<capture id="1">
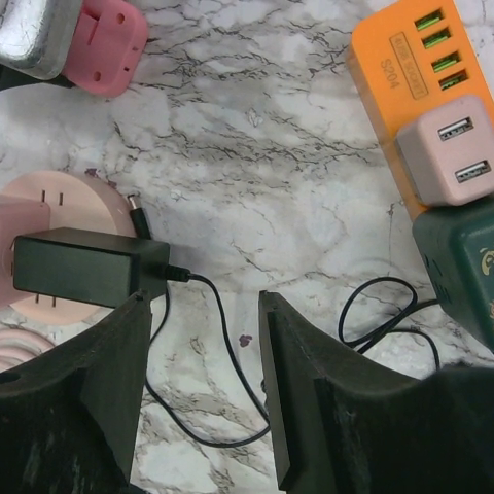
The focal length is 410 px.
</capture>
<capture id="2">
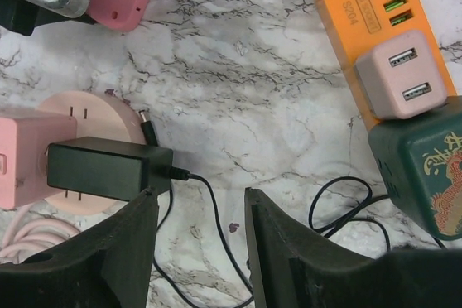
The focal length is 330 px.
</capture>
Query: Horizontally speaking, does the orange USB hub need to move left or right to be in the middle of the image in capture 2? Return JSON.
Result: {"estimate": "left"}
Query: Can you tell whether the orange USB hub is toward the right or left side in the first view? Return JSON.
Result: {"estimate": "right"}
